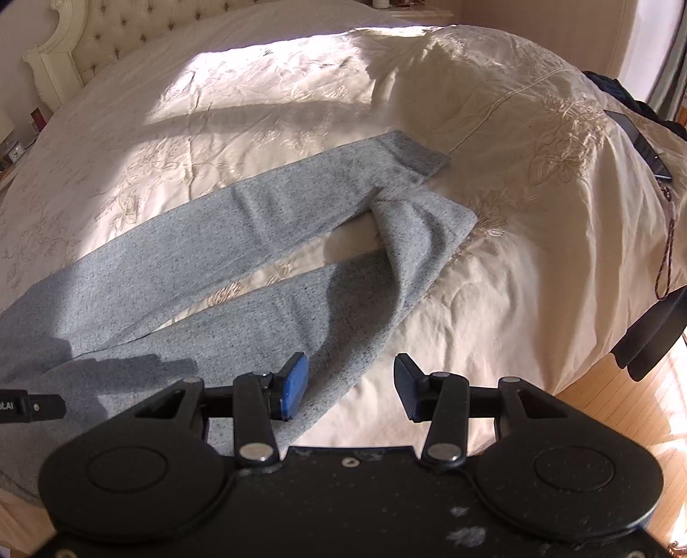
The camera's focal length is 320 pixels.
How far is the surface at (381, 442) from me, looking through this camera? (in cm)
29.3
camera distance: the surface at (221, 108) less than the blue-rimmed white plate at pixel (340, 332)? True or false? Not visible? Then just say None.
None
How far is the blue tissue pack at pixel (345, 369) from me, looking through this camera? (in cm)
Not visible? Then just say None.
None
